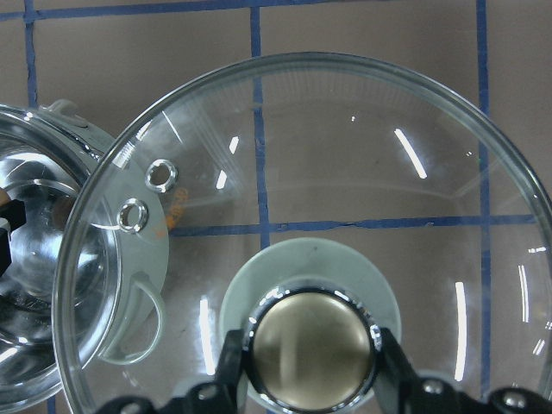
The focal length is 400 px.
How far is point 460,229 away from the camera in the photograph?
0.42 metres

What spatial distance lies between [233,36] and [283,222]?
0.20m

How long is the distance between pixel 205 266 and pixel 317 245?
28.4cm

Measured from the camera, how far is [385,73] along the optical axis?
0.632 ft

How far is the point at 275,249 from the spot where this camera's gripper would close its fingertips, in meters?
0.04

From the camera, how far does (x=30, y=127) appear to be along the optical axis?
0.985ft

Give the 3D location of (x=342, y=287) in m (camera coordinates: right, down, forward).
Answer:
(0.022, 0.029, 0.141)

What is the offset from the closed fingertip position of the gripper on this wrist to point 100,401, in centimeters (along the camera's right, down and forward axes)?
(-10.5, 4.3, 4.7)

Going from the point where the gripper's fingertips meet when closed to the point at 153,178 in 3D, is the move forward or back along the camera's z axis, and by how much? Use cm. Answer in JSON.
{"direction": "forward", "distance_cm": 5.6}

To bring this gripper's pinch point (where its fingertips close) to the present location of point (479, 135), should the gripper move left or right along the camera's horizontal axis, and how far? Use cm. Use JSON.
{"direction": "right", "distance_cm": 8.5}

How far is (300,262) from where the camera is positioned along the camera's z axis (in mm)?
161

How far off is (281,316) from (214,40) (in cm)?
35.8

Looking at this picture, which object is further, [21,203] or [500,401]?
[21,203]

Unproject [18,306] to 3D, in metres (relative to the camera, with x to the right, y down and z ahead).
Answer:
(-0.256, 0.099, 0.386)

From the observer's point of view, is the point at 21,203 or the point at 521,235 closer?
the point at 21,203

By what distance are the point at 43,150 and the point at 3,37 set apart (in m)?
0.21

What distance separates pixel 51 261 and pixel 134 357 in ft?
0.44

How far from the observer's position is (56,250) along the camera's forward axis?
0.39 metres

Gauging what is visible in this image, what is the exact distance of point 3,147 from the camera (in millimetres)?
339

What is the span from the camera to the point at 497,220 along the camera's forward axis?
0.42 m

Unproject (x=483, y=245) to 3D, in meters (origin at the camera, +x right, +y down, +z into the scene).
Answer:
(0.214, 0.043, 0.421)

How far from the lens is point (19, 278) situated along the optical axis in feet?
1.27

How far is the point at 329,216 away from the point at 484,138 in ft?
0.79

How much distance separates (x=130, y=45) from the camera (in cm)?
42.0

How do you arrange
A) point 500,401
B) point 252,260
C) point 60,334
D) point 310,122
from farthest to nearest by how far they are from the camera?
point 310,122 → point 60,334 → point 252,260 → point 500,401

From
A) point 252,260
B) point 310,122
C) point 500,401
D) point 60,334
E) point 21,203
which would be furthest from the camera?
point 310,122

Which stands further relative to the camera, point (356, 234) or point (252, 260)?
point (356, 234)
